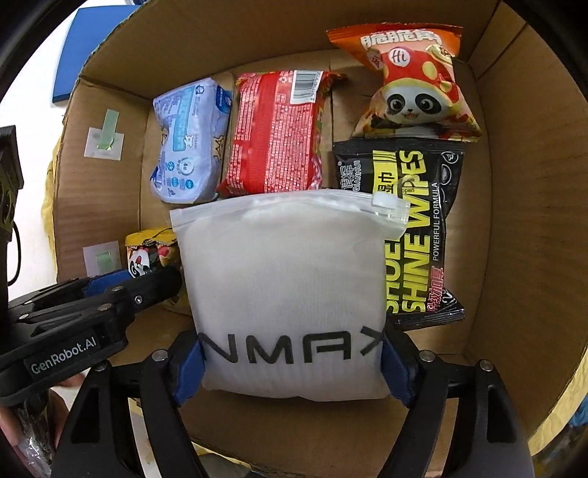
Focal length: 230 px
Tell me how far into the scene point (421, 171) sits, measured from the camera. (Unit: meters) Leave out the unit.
0.102
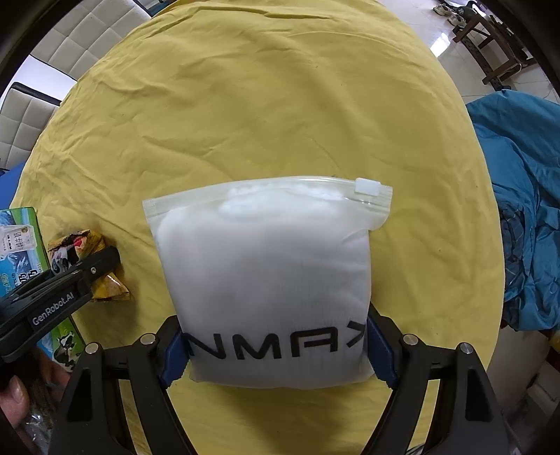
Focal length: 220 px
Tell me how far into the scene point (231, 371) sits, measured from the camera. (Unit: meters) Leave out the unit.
0.082
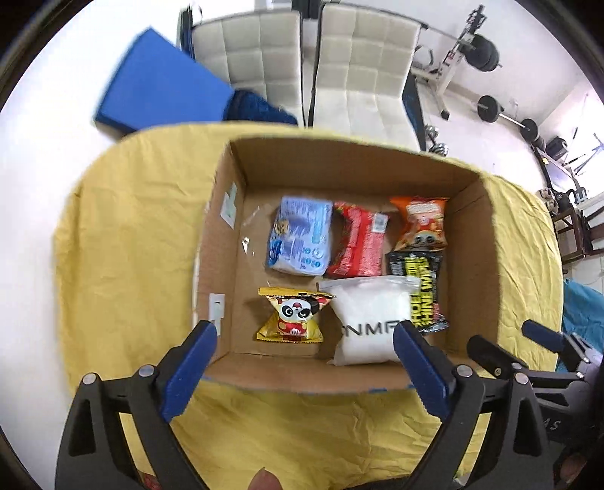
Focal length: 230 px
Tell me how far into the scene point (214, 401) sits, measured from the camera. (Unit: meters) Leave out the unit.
0.250
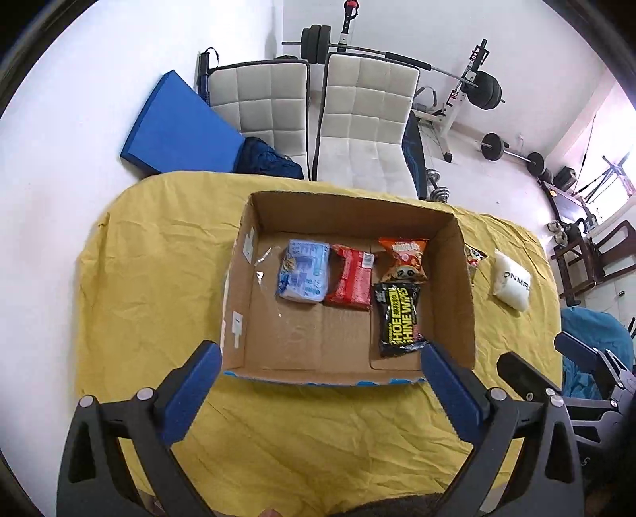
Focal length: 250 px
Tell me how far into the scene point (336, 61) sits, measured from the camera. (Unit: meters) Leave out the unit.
0.661
